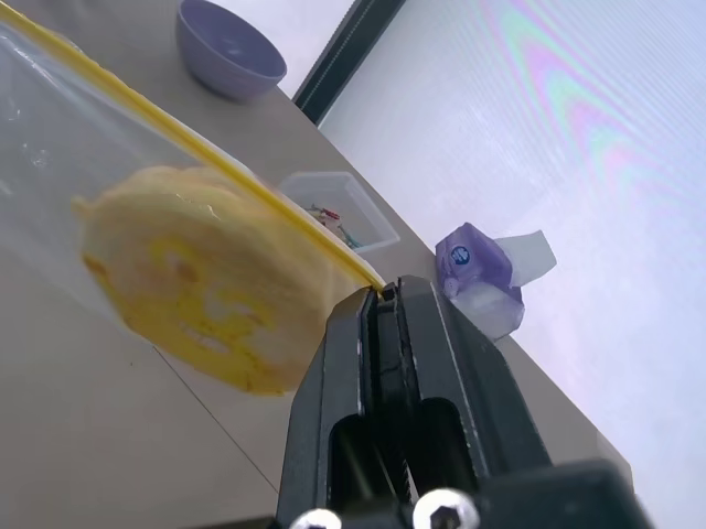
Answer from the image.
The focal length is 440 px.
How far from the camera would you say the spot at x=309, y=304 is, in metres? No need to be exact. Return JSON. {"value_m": 0.11}
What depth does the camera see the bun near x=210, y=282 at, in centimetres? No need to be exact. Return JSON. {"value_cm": 12}
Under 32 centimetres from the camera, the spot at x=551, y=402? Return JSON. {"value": false}
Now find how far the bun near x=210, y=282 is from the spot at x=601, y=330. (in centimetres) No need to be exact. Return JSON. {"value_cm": 73}
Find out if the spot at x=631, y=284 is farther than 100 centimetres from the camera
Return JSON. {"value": false}
